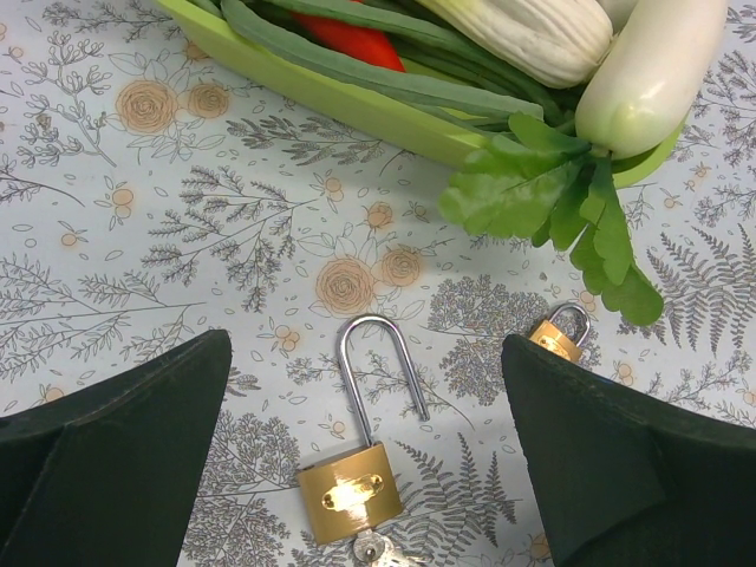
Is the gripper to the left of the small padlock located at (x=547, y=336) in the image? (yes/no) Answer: yes
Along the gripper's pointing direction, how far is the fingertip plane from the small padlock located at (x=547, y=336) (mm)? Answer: approximately 97 mm
